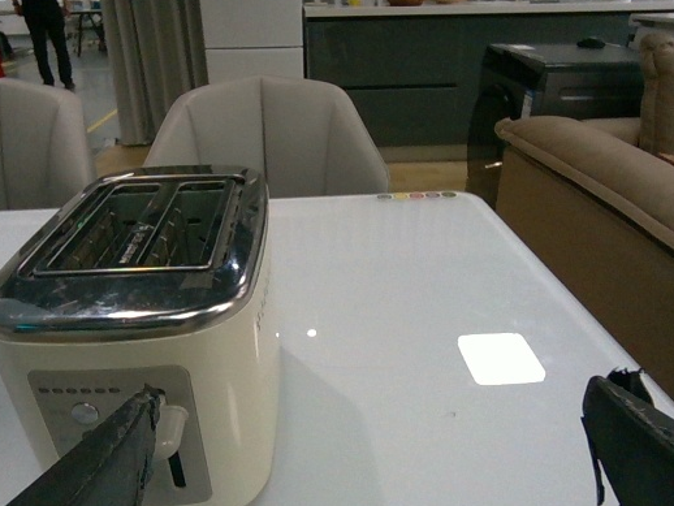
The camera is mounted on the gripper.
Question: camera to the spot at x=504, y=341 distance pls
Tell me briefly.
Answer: Approximately 21.7 in.

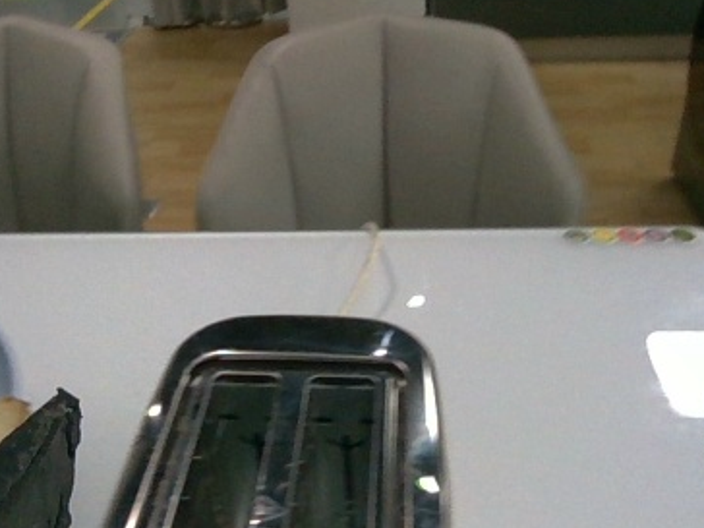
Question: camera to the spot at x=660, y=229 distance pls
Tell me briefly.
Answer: Approximately 34.6 in.

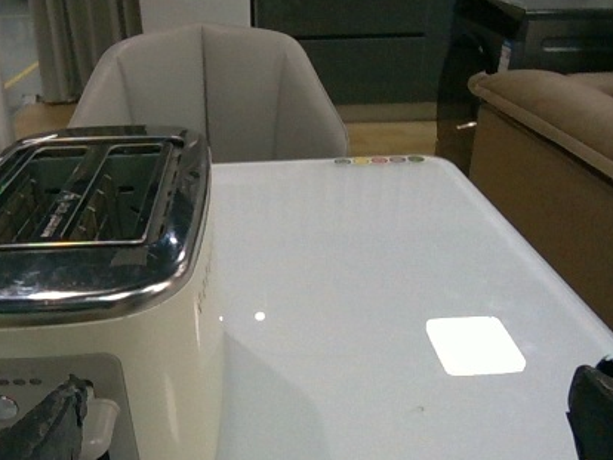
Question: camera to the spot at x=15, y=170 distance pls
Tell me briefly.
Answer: Approximately 14.9 in.

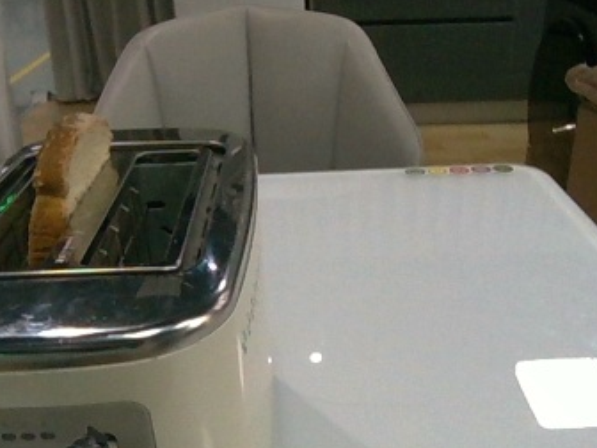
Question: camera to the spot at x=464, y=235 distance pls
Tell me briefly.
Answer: Approximately 29.2 in.

